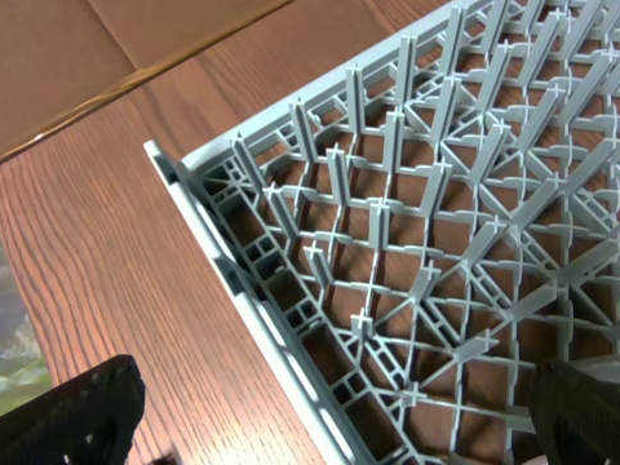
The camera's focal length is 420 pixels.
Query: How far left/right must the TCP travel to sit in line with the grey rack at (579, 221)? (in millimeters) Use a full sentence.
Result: The side offset from the fingertips to the grey rack at (579, 221) works out to 209mm right.
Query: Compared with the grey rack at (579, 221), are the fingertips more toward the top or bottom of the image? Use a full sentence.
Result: The fingertips are closer to the bottom edge than the grey rack at (579, 221).
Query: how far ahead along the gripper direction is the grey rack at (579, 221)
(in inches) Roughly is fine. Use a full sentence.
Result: Looking down the gripper's axis, the fingertips are behind the grey rack at (579, 221) by 10in.
